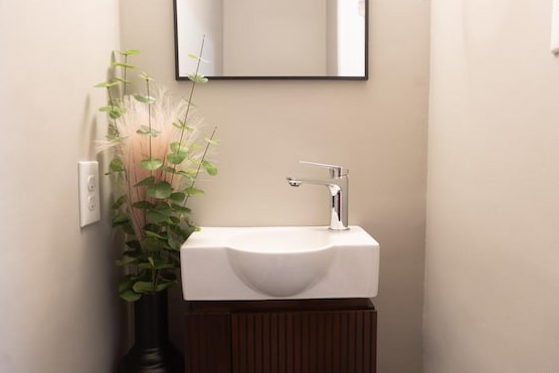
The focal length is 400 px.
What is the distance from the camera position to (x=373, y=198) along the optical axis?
1.35 m

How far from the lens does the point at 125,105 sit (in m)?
1.16

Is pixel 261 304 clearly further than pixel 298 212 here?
No

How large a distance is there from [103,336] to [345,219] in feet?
2.62

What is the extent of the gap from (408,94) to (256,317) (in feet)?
2.82

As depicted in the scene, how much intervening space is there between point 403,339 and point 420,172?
1.92 ft

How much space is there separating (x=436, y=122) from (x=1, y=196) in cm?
116

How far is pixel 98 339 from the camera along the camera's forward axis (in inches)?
45.2

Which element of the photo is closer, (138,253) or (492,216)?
(492,216)

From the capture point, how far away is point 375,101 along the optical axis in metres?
1.32

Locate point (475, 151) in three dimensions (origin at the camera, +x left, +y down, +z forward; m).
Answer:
(-0.50, -0.09, 1.01)

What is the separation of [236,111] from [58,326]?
30.7 inches

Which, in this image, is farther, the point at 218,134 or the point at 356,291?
the point at 218,134

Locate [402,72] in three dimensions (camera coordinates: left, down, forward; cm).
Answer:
(-41, -38, 132)

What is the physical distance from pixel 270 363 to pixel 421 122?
2.92ft

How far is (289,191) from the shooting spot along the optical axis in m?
1.35

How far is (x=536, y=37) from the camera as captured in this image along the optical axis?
0.77 metres

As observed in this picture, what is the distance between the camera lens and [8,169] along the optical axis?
72cm

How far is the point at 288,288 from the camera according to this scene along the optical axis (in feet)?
3.33

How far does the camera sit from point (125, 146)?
3.63 ft

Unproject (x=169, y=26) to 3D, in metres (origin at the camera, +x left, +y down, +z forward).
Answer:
(0.36, -0.53, 1.31)
